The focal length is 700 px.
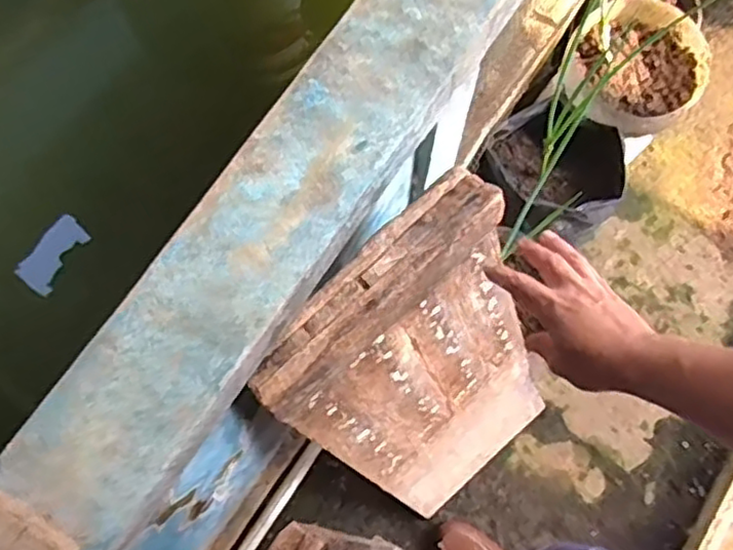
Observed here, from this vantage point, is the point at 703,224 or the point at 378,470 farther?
the point at 703,224

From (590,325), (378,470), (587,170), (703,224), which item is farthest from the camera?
(703,224)

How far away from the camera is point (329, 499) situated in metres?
1.293

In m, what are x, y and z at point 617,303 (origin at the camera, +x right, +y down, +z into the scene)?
(0.210, 0.024, 0.586)

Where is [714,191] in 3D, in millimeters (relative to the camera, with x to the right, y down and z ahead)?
(734, -177, 1478)

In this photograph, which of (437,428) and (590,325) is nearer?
(590,325)

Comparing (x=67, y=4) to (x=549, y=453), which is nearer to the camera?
(x=549, y=453)

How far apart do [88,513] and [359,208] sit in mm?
336

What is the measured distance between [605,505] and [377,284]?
869 millimetres

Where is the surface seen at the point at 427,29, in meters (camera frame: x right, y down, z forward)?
(0.057, -0.231, 0.658)

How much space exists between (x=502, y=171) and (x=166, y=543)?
0.819 metres

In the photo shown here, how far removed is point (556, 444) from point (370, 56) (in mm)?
936

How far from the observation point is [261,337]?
0.603 metres

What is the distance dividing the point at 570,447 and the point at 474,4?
922 mm

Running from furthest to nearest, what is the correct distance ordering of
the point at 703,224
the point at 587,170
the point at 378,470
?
the point at 703,224 → the point at 587,170 → the point at 378,470

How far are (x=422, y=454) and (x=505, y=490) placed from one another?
0.321m

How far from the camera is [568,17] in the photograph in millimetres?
1339

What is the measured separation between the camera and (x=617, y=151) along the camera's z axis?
1.241 meters

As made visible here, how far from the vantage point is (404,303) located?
674 mm

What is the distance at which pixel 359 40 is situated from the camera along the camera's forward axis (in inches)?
25.29

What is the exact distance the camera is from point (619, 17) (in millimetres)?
1343

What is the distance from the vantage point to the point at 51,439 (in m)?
0.543

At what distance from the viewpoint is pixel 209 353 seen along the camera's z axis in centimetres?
57.8
